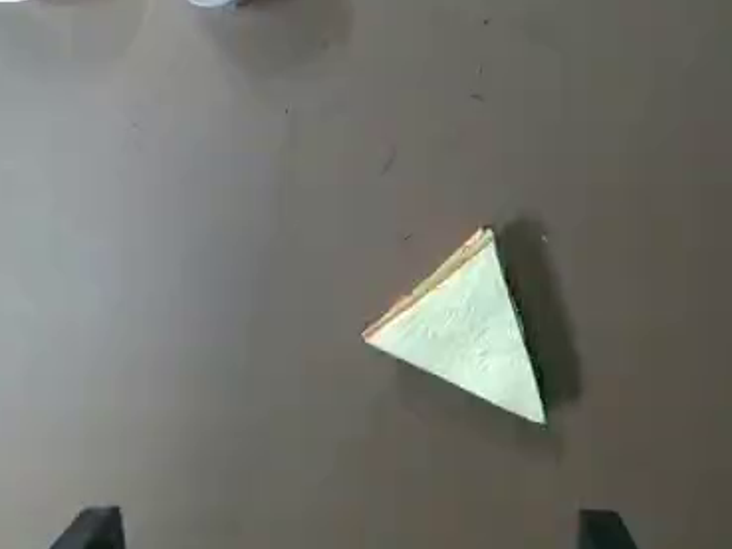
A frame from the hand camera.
1. Looking at this photo, what's the depth of the surface at x=149, y=337 in mm? No need to be exact. Reply in plain English.
Roughly 606 mm from the viewpoint.
2. How far is the surface at x=635, y=260 away from the surface at x=118, y=137 in mm? No need to be exact. Reply in plain English.
About 405 mm apart.
3. What's the depth to the sandwich in mm? No need to be exact. Reply in plain English.
The depth is 547 mm.
